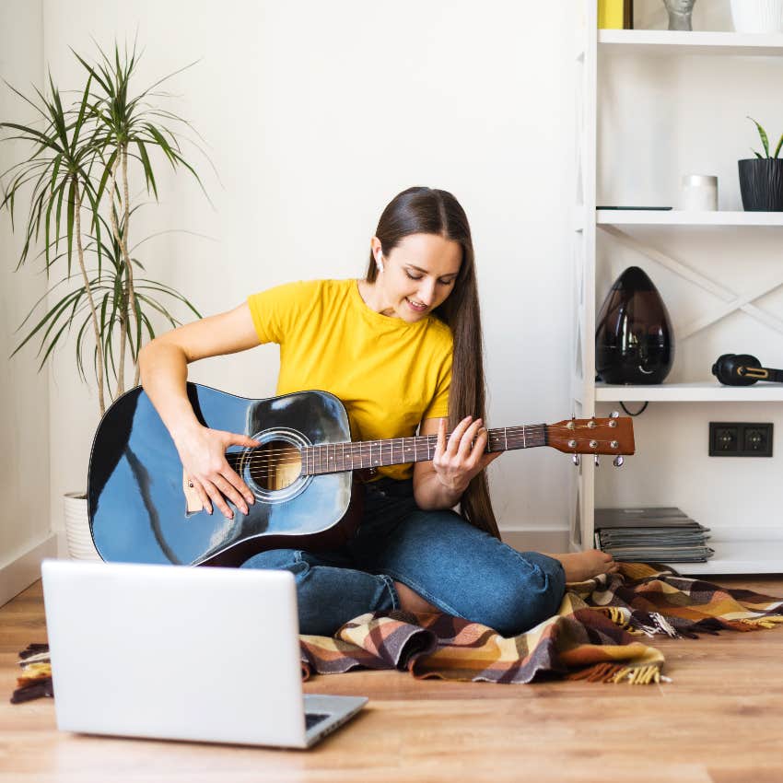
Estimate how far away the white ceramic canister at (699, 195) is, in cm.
231.2
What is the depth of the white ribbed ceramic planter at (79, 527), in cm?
223.8
